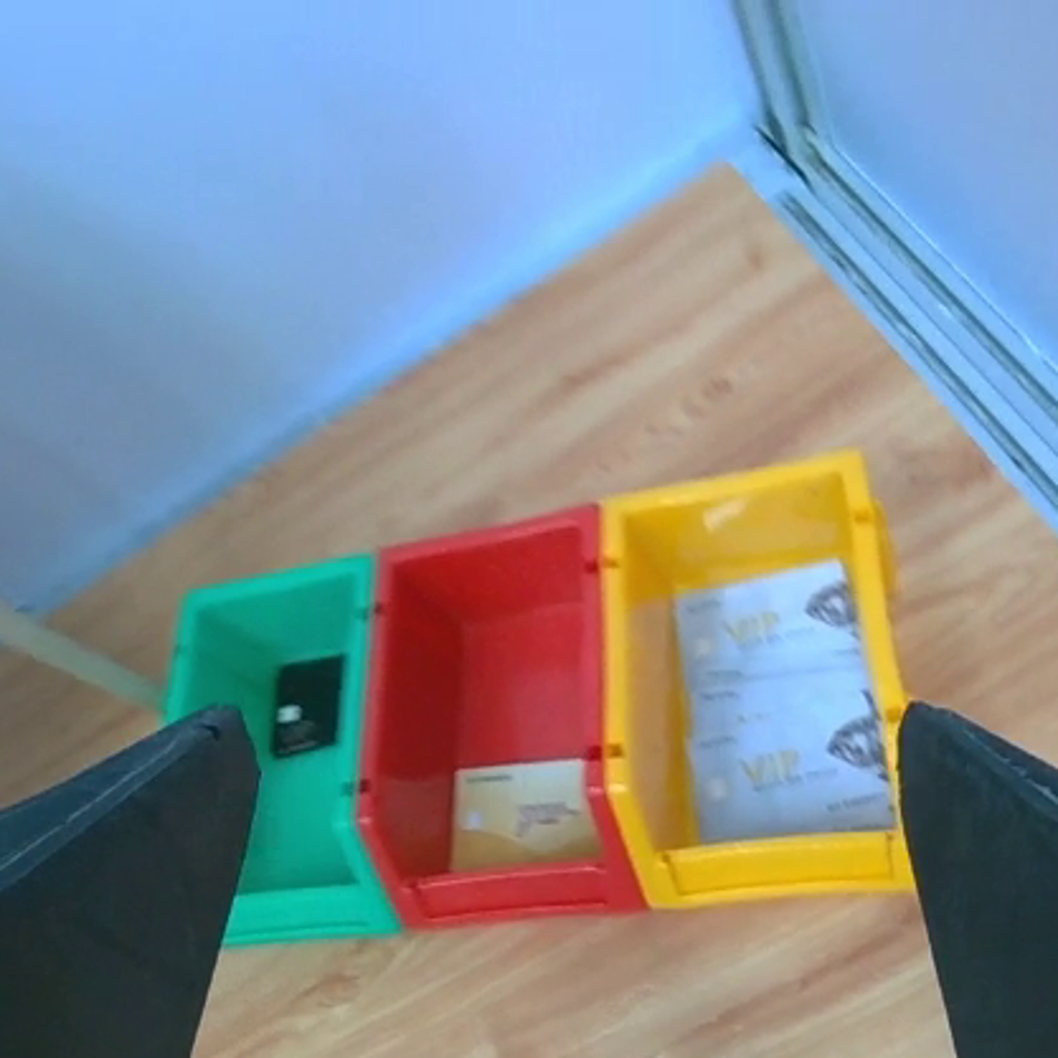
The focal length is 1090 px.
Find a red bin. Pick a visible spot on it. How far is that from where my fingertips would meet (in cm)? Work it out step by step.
Where the fingertips would meet: pixel (528, 735), depth ≈ 14.9 cm
Red bin: pixel (490, 615), depth ≈ 59.0 cm
Forward = object depth − fingertip depth = 59.0 − 14.9 = 44.1 cm
Right of the fingertips ≈ -3.8 cm
Down from the fingertips ≈ -1.1 cm
Straight-line distance = √(forward² + right² + down²) = √(44.1² + (-3.8)² + (-1.1)²) = 44.3 cm
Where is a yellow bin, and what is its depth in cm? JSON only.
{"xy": [698, 534], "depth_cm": 51.7}
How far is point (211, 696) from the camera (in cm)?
58.5
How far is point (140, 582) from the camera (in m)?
0.724
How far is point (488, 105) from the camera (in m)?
0.625
